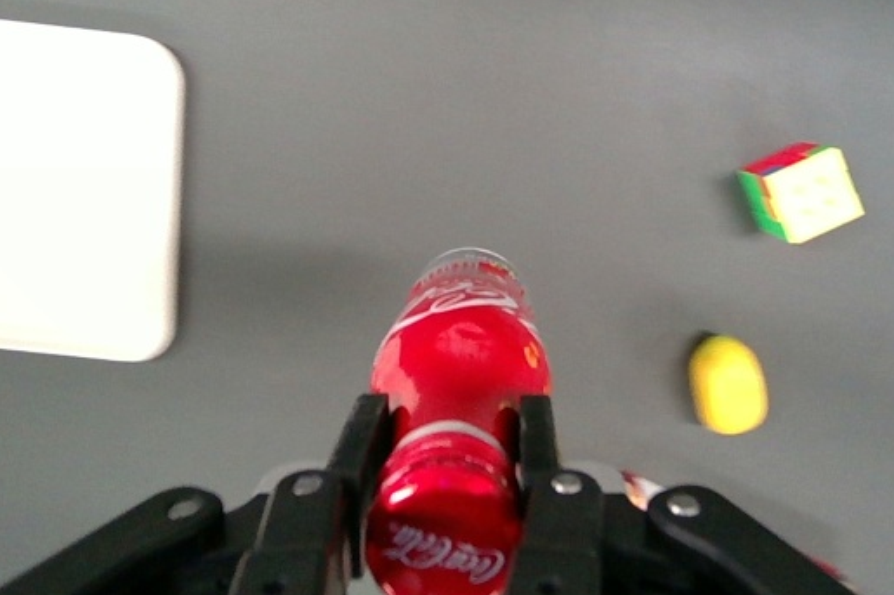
(1) Direction check: does moving the multicoloured puzzle cube at (801, 193) to the small red plastic coke bottle mean going left or right in the image?
Solution: left
(2) At a 6 centimeters opening, is the multicoloured puzzle cube at (801, 193) narrow enough for the gripper fingers? (yes/no)
Solution: no
(3) Ignoring left and right, is the small red plastic coke bottle up or down from the multicoloured puzzle cube at (801, 193) in the picture?
Solution: down
(4) If a person carried the multicoloured puzzle cube at (801, 193) to the small red plastic coke bottle, would they be moving it farther from the camera or closer to the camera?
Solution: closer
